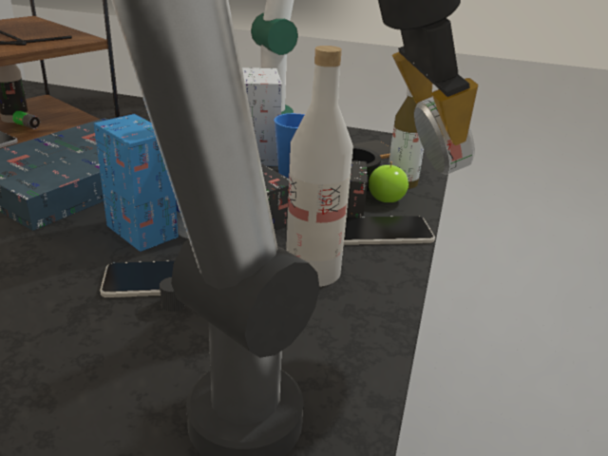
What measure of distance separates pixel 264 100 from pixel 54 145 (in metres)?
0.37

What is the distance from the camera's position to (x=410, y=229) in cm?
91.2

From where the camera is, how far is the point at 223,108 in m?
0.36

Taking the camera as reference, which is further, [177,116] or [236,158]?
[236,158]

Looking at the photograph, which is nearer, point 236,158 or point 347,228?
point 236,158

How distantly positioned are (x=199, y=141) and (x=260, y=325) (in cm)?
15.8

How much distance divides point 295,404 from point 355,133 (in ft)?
2.72

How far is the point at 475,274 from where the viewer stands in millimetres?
2115

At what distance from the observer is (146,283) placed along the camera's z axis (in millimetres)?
755

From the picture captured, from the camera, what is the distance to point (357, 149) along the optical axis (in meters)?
1.08

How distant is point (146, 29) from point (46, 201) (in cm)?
62.6

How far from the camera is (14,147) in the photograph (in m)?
1.00

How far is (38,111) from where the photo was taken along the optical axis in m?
1.26

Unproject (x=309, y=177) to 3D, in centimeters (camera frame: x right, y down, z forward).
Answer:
(0.6, -6.1, 70.6)

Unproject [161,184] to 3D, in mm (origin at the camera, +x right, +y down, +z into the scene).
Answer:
(-197, -60, 813)

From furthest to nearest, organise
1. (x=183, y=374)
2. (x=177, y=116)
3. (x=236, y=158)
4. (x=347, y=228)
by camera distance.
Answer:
1. (x=347, y=228)
2. (x=183, y=374)
3. (x=236, y=158)
4. (x=177, y=116)

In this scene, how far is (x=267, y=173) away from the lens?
91.4 cm

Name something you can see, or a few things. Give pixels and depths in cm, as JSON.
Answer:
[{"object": "box", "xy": [264, 109], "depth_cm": 105.6}, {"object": "battery", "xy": [26, 120], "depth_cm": 116.3}, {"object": "bottle", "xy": [407, 142], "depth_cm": 101.2}]
